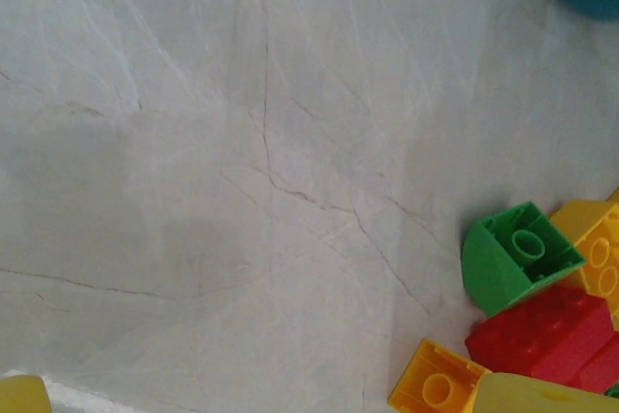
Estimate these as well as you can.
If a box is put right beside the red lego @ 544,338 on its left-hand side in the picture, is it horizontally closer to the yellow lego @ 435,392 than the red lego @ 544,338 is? yes
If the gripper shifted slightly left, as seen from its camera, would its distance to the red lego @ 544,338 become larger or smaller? larger
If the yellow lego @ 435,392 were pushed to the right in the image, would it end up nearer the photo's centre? no
